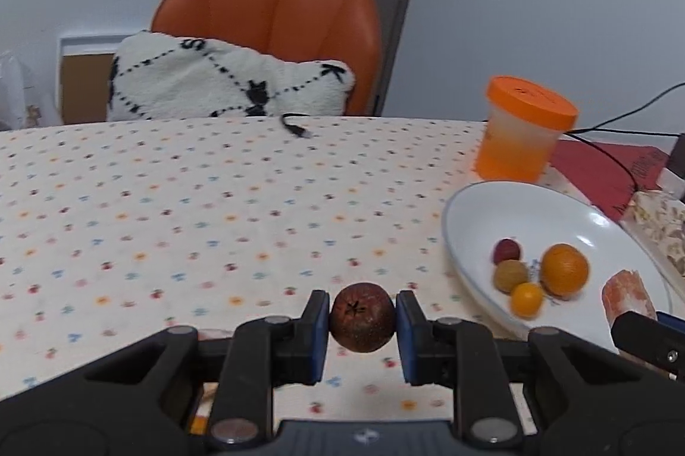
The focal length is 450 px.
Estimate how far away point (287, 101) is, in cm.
77.7
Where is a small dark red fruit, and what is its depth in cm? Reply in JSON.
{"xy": [362, 317], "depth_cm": 13.6}
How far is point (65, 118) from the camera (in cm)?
129.5
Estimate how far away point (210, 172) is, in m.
0.38
